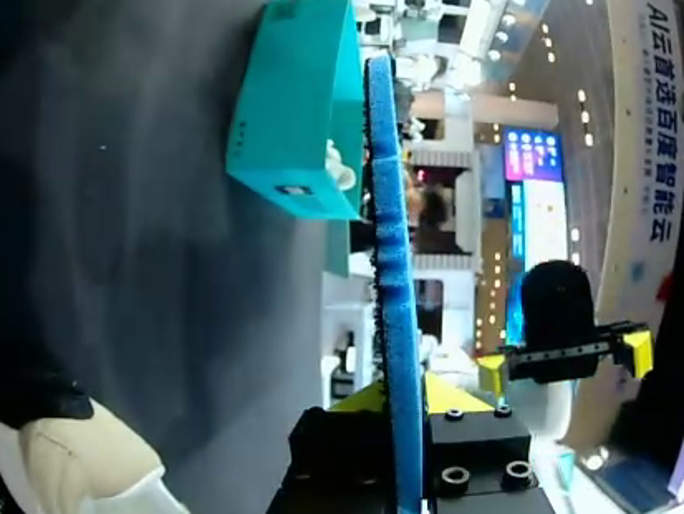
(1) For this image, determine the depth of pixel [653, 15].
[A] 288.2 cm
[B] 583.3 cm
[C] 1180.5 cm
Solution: [A] 288.2 cm
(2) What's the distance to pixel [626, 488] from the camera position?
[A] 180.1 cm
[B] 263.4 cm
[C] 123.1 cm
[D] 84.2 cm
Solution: [B] 263.4 cm
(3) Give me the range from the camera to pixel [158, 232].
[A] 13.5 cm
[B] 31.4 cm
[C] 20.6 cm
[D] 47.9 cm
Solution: [B] 31.4 cm
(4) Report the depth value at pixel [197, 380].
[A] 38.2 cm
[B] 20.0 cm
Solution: [A] 38.2 cm
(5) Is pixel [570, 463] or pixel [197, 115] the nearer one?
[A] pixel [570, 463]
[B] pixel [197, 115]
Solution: [B] pixel [197, 115]
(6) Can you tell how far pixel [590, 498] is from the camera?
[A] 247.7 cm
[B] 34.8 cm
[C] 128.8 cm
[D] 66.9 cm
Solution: [A] 247.7 cm
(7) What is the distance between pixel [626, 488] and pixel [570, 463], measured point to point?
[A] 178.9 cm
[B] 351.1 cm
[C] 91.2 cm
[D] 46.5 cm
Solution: [B] 351.1 cm
